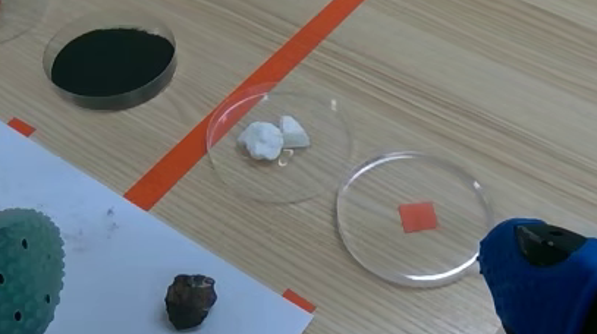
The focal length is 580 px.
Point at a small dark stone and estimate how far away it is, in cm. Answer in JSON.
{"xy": [189, 299], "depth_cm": 28.4}
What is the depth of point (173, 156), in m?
0.356
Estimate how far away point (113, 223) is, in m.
0.329
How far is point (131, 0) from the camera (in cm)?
43.4
